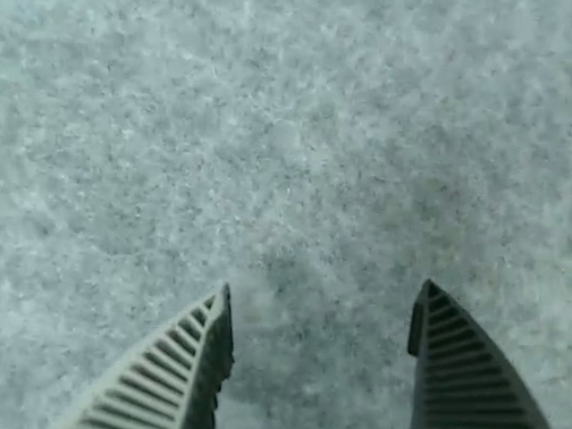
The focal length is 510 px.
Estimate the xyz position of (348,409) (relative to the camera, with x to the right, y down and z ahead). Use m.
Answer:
(0.018, 0.057, 0.148)

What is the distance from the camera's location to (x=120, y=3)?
0.499 ft

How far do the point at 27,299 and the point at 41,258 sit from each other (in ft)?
0.037

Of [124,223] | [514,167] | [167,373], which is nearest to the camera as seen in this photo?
[167,373]

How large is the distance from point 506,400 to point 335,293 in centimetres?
6.9

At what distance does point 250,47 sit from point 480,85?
0.077 m

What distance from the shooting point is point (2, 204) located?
0.454 ft

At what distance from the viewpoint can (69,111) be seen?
0.145 m

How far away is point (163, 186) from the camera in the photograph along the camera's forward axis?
147 millimetres

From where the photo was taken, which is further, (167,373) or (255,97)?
(255,97)

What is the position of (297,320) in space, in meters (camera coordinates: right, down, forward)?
(0.003, 0.031, 0.149)

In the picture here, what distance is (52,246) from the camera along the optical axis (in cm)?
13.9

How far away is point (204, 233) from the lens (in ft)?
0.484

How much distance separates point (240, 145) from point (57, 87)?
52 mm

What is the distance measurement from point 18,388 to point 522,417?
0.395 feet

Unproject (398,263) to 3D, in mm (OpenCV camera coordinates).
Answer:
(35, 15, 157)

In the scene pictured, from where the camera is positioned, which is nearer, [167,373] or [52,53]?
[167,373]

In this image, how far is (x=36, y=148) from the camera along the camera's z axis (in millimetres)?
142

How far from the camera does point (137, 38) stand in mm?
152

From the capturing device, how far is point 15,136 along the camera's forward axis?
0.141m

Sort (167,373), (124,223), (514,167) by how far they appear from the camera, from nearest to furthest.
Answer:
(167,373) < (124,223) < (514,167)

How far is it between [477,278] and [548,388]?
0.043m
